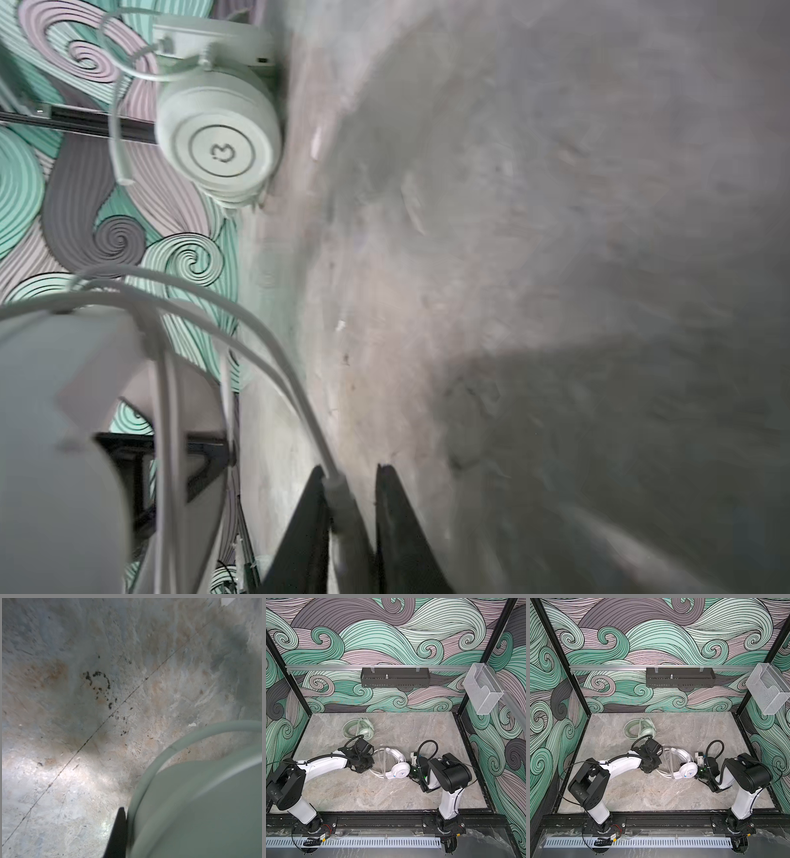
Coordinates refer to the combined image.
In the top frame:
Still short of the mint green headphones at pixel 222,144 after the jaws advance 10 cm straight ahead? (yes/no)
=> yes
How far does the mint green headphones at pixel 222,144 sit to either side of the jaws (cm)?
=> I'd say 10 cm left.
